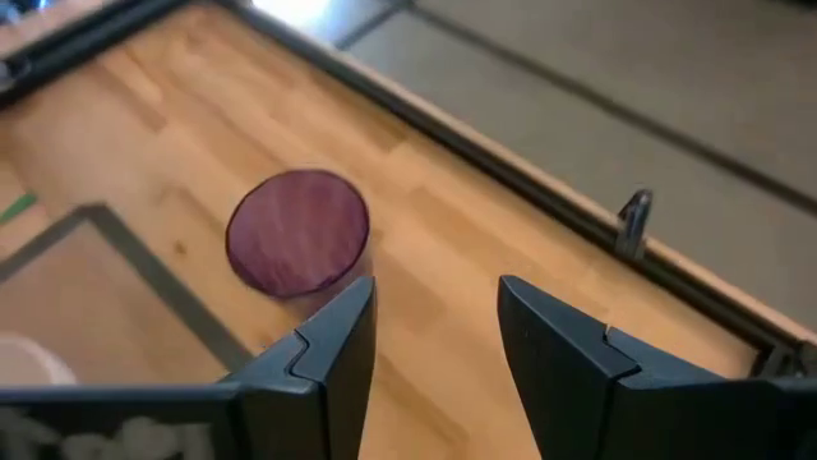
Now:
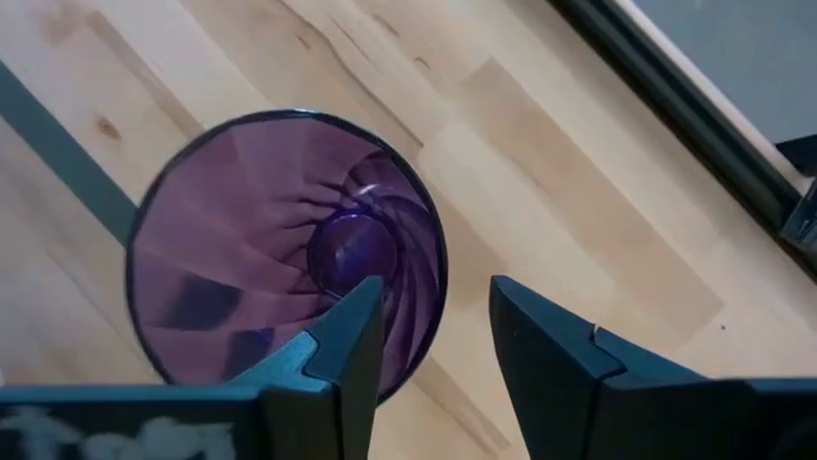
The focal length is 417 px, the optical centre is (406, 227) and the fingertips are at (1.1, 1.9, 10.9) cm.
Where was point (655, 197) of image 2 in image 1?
[537, 247]
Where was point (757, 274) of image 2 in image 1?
[618, 286]
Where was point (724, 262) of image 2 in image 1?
[596, 282]
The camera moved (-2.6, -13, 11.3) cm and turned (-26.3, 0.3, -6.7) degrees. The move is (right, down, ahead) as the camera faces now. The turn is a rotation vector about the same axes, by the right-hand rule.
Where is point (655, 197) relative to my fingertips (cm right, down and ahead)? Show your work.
Same point in image 1: (537, 247)
Lens distortion: small
Without the rotation = (537, 247) rotated by (26.3, -0.3, 6.7) degrees = (553, 63)
Disparity in y = 63 − 197 = -134 px
Pixels from centre = 63 − 227 = -164 px
Depth = (focal length × move down − pixels from centre × move ahead) ÷ disparity = (417 × (-13) − (-164) × 11.3) ÷ (-134) = (-5421 − (-1853.2)) ÷ (-134) = -3567.8 ÷ (-134) = 26.6 cm
Right of the camera ≈ 16.1 cm
Down from the camera ≈ -2.0 cm
Offset = (right, down, depth) − fingertips = (16.1, -2.0, 26.6) − (1.1, 1.9, 10.9) = (15.0, -3.9, 15.7) cm
Between the fingers? no
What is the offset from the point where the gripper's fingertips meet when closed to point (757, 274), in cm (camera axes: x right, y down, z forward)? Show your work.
Same point in image 1: (618, 286)
Lens distortion: small
Without the rotation = (618, 286) rotated by (26.3, -0.3, 6.7) degrees = (624, 116)
Disparity in y = 116 − 274 = -158 px
Pixels from centre = 116 − 227 = -111 px
Depth = (focal length × move down − pixels from centre × move ahead) ÷ disparity = (417 × (-13) − (-111) × 11.3) ÷ (-158) = (-5421 − (-1254.3)) ÷ (-158) = -4166.7 ÷ (-158) = 26.4 cm
Right of the camera ≈ 22.6 cm
Down from the camera ≈ 3.0 cm
Offset = (right, down, depth) − fingertips = (22.6, 3.0, 26.4) − (1.1, 1.9, 10.9) = (21.5, 1.1, 15.5) cm
Between the fingers? no
